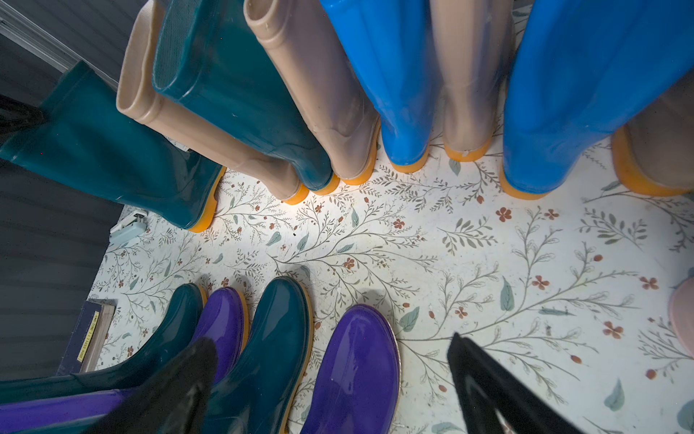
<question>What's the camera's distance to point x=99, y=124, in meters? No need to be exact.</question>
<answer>About 0.38 m.</answer>
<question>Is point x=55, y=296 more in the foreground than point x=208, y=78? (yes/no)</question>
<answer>No.</answer>
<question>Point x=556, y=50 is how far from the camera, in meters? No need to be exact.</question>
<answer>About 0.18 m.</answer>
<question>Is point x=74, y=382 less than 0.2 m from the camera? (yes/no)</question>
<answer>No.</answer>
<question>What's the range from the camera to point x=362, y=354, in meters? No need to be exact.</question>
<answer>About 0.28 m.</answer>
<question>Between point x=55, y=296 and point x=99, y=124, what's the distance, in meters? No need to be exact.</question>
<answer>About 0.51 m.</answer>
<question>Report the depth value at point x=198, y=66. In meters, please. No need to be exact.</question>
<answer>About 0.19 m.</answer>
